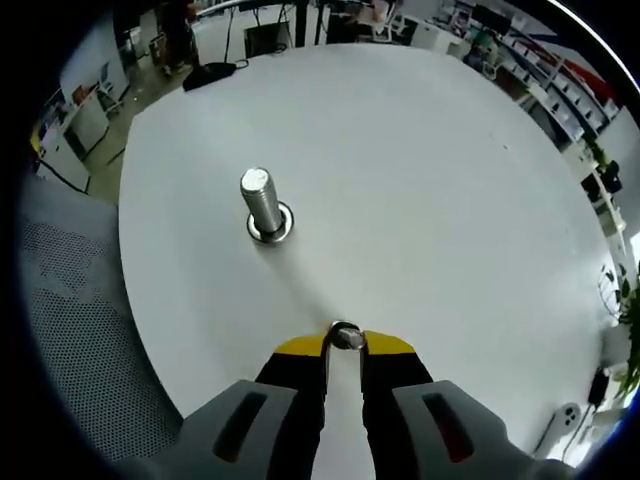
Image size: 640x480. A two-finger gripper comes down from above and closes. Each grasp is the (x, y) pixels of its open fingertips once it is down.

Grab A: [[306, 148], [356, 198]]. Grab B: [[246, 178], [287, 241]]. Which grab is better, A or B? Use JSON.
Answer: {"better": "B", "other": "misses"}

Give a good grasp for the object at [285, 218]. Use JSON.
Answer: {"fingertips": [[235, 220], [293, 198]]}

